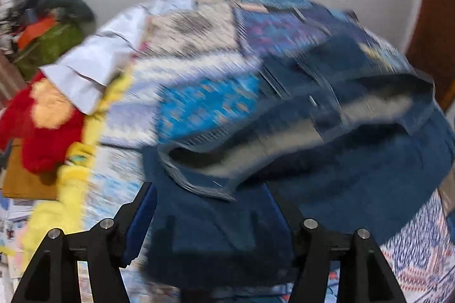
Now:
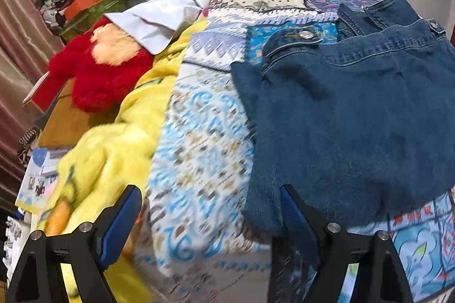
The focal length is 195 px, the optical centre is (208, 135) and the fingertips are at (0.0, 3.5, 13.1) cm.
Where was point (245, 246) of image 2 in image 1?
[156, 301]
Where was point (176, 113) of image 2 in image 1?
[89, 207]
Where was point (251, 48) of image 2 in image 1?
[163, 120]
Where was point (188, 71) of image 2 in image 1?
[103, 155]
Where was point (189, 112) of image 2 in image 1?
[101, 205]
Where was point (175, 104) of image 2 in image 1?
[89, 197]
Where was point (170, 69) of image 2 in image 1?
[90, 150]
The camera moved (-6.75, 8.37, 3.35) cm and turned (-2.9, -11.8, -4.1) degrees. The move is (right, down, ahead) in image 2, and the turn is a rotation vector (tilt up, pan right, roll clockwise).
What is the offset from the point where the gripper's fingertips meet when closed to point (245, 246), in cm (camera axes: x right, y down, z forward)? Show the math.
Same point in image 1: (156, 301)
Lens distortion: too large to triangulate
Depth by eye ≈ 14.0 cm
Right of the camera ≈ 3.1 cm
Down from the camera ≈ 9.2 cm
From the fingertips = (right, down, depth) − fingertips = (3.1, 9.2, 14.0) − (0.0, 3.5, 13.1) = (3.1, 5.7, 0.9) cm
Between the fingers? no
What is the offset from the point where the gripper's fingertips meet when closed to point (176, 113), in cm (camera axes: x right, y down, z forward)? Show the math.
Same point in image 1: (89, 207)
Lens distortion: too large to triangulate
Depth by eye ≈ 17.3 cm
Right of the camera = (x − centre x) × depth ÷ focal length = (176 − 208) × 17.3 ÷ 195 = -2.8 cm
Down from the camera = (y − centre y) × depth ÷ focal length = (113 − 135) × 17.3 ÷ 195 = -2.0 cm
From the fingertips = (right, down, depth) − fingertips = (-2.8, -2.0, 17.3) − (0.0, 3.5, 13.1) = (-2.8, -5.5, 4.2) cm
Between the fingers? no
